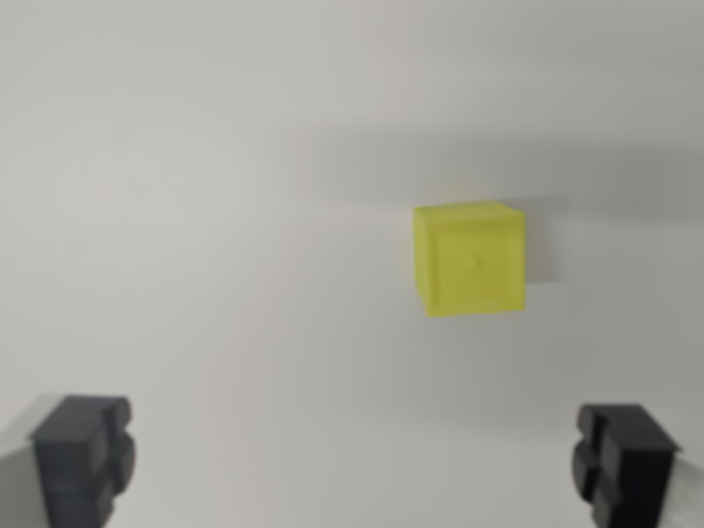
- the surface at (x=396, y=182) depth from viewpoint: 35.1 cm
- which farther the surface at (x=443, y=499) or the surface at (x=346, y=143): the surface at (x=443, y=499)
- the surface at (x=31, y=300) camera range: 37.1 cm
- viewer distance to the surface at (x=651, y=48): 33.1 cm
- the surface at (x=587, y=44) depth: 33.2 cm
- the surface at (x=522, y=348) z-depth: 37.4 cm
